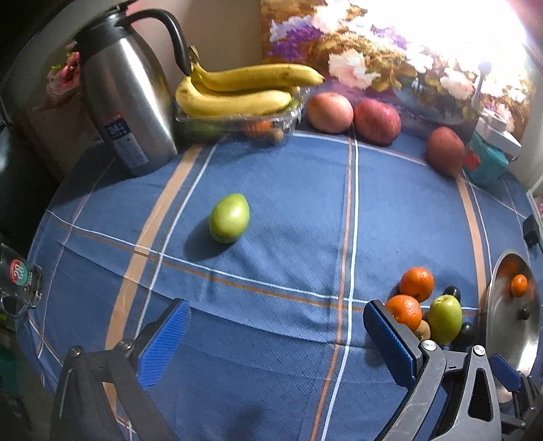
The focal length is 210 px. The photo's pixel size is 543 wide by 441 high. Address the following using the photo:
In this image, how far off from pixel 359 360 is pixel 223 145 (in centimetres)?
32.0

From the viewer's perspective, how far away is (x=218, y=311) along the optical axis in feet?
0.592

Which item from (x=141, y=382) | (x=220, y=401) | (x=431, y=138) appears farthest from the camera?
(x=431, y=138)

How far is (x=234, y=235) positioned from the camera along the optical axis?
0.195 m

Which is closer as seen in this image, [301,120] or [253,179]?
[253,179]

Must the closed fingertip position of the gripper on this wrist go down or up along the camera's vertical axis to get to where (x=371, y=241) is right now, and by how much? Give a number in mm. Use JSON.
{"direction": "up", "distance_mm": 32}

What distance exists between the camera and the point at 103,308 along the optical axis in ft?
0.584

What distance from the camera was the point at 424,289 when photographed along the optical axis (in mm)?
153

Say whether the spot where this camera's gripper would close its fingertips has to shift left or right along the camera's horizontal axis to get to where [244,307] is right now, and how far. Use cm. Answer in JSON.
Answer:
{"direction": "left", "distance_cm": 2.7}

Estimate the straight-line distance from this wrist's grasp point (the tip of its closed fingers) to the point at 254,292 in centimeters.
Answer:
6.3

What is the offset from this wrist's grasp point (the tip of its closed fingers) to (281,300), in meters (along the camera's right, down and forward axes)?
(0.006, 0.021, 0.054)

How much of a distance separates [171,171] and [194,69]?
17.2 cm

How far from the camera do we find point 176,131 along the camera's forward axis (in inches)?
10.53

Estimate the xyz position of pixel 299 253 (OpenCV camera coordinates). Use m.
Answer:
(0.024, 0.014, 0.205)

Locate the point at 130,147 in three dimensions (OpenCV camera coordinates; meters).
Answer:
(-0.203, -0.130, 0.221)

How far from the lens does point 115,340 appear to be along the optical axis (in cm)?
16.2

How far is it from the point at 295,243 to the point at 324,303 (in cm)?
6.7

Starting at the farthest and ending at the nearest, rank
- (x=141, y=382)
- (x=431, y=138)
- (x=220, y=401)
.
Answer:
(x=431, y=138) → (x=220, y=401) → (x=141, y=382)

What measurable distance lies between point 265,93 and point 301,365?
1.039ft

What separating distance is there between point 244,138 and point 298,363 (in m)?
0.292

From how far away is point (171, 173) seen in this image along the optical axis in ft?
0.867

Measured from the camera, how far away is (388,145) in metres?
0.278

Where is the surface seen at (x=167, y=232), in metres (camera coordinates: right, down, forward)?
(-0.125, -0.008, 0.221)

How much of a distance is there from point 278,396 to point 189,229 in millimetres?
194

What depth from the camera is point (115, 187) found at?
0.264m

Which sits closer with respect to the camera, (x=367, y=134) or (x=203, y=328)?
(x=203, y=328)
